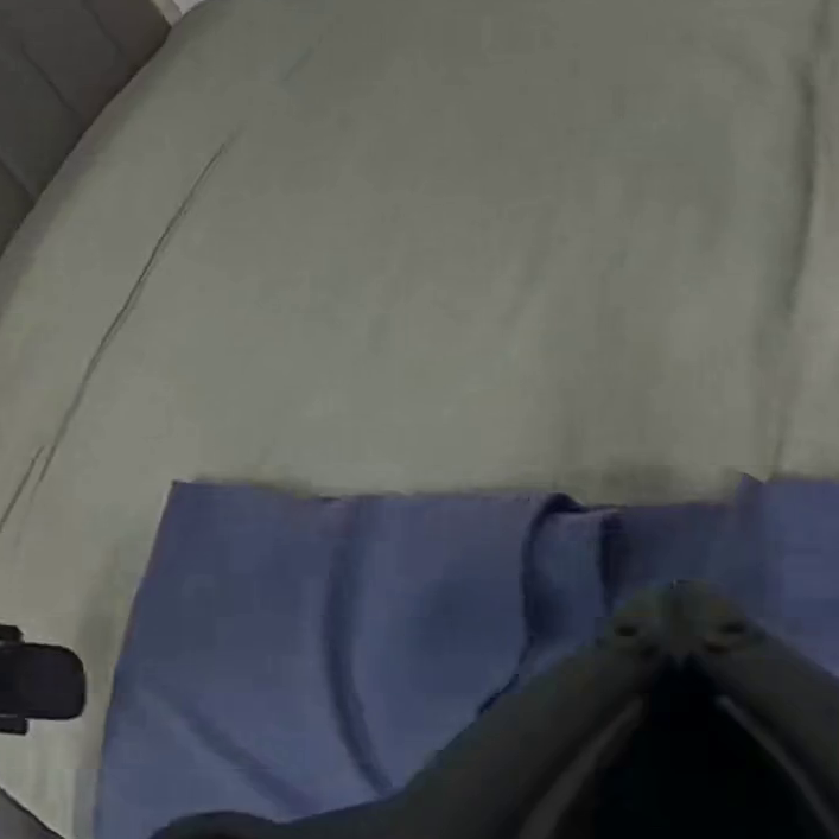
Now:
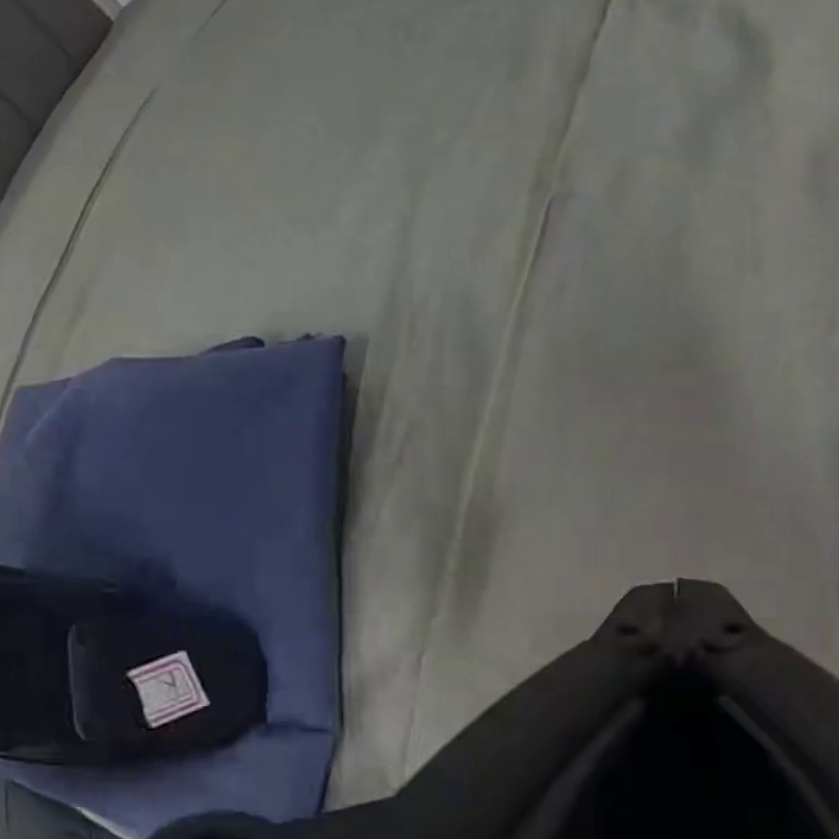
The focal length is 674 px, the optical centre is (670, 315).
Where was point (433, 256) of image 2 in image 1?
[646, 416]
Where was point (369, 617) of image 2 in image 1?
hidden
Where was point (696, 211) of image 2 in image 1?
out of view
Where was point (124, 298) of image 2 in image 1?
[222, 368]
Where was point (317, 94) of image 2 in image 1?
[463, 189]
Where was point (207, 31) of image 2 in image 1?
[299, 72]
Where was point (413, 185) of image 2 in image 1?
[609, 330]
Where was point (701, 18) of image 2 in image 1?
out of view
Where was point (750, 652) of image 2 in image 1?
on the gripper
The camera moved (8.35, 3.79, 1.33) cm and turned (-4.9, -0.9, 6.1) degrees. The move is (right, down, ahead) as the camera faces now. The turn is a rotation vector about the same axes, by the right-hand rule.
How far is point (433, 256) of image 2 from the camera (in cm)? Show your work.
Match in image 1: (646, 416)
Lens distortion: too large to triangulate
Estimated depth ≈ 23.5 cm
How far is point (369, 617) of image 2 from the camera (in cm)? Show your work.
Match in image 1: hidden, so can't triangulate
Estimated depth ≈ 17.3 cm
